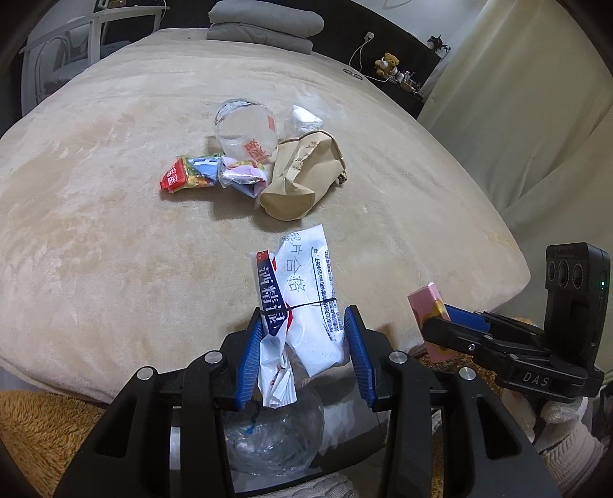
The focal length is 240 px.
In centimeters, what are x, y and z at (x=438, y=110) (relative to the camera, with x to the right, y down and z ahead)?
(108.3, -120.5, 147.0)

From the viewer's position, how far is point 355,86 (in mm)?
890

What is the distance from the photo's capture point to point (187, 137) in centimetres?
24.6

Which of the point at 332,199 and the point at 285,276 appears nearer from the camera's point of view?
the point at 285,276

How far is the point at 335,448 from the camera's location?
0.505 metres

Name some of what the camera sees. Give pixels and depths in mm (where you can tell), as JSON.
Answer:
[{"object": "clear plastic bag", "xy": [276, 437]}, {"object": "brown paper bag", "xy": [302, 172], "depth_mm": 215}, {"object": "clear plastic cup", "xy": [247, 128]}, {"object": "white plastic packet", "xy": [310, 290], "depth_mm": 106}, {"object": "orange fluffy rug", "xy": [34, 428]}, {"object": "beige bed", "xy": [114, 191], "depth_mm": 174}]

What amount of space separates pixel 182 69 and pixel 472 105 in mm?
1812

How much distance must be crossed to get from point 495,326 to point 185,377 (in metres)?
0.229

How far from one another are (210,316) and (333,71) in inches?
52.13

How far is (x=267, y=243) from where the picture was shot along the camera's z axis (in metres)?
0.220

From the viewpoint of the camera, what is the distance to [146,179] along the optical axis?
19.7 cm

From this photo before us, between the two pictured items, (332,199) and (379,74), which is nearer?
(332,199)

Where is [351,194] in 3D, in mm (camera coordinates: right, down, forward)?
(55, -77, 288)

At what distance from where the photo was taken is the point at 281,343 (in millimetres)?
94

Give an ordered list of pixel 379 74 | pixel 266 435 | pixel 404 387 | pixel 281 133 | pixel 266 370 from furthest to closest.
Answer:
pixel 379 74 > pixel 266 435 > pixel 281 133 > pixel 266 370 > pixel 404 387

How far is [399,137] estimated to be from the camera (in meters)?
0.571

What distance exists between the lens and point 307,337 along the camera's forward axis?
9.7cm

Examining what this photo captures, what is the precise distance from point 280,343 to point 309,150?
6.87 inches
